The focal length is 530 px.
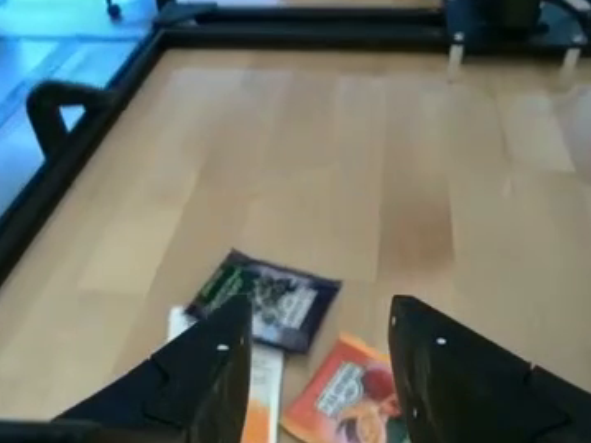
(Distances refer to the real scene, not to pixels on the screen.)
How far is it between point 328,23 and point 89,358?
44.6cm

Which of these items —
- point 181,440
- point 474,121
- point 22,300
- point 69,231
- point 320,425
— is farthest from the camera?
point 474,121

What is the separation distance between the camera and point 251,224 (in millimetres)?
379

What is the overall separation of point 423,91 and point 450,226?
0.606 ft

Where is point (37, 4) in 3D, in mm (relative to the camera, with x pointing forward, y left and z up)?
(3094, 1546, 1300)

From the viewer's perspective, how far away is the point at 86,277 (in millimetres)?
345

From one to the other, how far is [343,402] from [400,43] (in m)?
0.41

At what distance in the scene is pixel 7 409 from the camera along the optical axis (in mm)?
274

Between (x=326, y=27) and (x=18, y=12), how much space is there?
10.199 feet

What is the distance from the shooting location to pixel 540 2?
51.9cm

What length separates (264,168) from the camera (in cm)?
42.7

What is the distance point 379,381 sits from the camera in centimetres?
28.4

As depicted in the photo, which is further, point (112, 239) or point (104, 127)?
point (104, 127)

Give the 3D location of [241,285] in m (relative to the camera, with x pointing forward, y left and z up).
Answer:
(0.333, 0.034, -0.040)

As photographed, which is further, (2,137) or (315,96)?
(2,137)

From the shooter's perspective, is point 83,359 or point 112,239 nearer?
point 83,359

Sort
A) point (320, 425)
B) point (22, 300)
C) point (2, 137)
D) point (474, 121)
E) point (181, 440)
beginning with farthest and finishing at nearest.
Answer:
1. point (2, 137)
2. point (474, 121)
3. point (22, 300)
4. point (320, 425)
5. point (181, 440)

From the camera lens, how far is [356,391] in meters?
0.28

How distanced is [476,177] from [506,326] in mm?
138

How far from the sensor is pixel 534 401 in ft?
0.22

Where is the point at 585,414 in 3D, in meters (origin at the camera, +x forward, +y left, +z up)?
(0.063, -0.033, -0.022)

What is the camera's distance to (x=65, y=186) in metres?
0.41

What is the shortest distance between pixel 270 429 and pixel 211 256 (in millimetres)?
130
